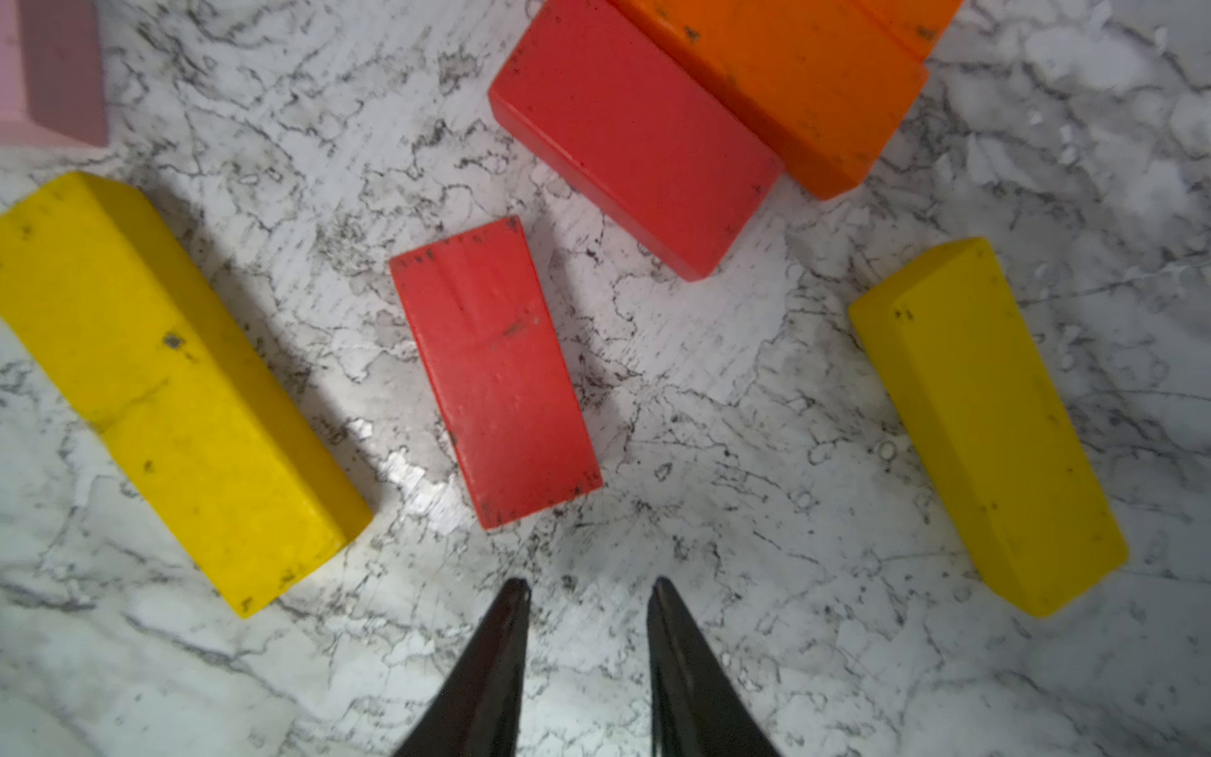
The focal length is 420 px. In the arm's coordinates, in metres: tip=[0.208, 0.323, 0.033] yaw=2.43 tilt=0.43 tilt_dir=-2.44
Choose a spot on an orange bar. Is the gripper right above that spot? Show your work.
Orange bar: pixel (805, 67)
Where the gripper would land: (588, 565)
Offset right in the picture ≈ 0.045 m
Offset up in the picture ≈ 0.113 m
Picture right, in the arm's axes = (cos(yaw), sin(yaw)) = (cos(2.43), sin(2.43)) = (-0.757, 0.653)
Picture up, in the arm's axes = (-sin(yaw), cos(yaw)) = (-0.653, -0.757)
Move = offset right × picture right + offset up × picture up = 0.045 × (-0.757, 0.653) + 0.113 × (-0.653, -0.757) = (-0.108, -0.056) m
Target = tip + move = (0.208, 0.323) + (-0.108, -0.056) = (0.100, 0.267) m
Distance to move = √((-0.108)² + (-0.056)²) = 0.122 m
Lined up (within 0.02 m)? 0.122 ≥ 0.02, so no
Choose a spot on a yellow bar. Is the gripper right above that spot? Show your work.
Yellow bar: pixel (123, 324)
Where the gripper would land: (588, 565)
Offset right in the picture ≈ -0.098 m
Offset up in the picture ≈ 0.058 m
Picture right, in the arm's axes = (cos(yaw), sin(yaw)) = (cos(2.43), sin(2.43)) = (-0.757, 0.653)
Picture up, in the arm's axes = (-sin(yaw), cos(yaw)) = (-0.653, -0.757)
Move = offset right × picture right + offset up × picture up = -0.098 × (-0.757, 0.653) + 0.058 × (-0.653, -0.757) = (0.036, -0.108) m
Target = tip + move = (0.208, 0.323) + (0.036, -0.108) = (0.244, 0.215) m
Distance to move = √(0.036² + (-0.108)²) = 0.114 m
Lined up (within 0.02 m)? 0.114 ≥ 0.02, so no
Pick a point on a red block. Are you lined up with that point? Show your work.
Red block: pixel (590, 96)
Where the gripper would land: (588, 565)
Offset right in the picture ≈ -0.002 m
Offset up in the picture ≈ 0.105 m
Picture right, in the arm's axes = (cos(yaw), sin(yaw)) = (cos(2.43), sin(2.43)) = (-0.757, 0.653)
Picture up, in the arm's axes = (-sin(yaw), cos(yaw)) = (-0.653, -0.757)
Move = offset right × picture right + offset up × picture up = -0.002 × (-0.757, 0.653) + 0.105 × (-0.653, -0.757) = (-0.067, -0.081) m
Target = tip + move = (0.208, 0.323) + (-0.067, -0.081) = (0.141, 0.242) m
Distance to move = √((-0.067)² + (-0.081)²) = 0.105 m
Lined up (within 0.02 m)? 0.105 ≥ 0.02, so no
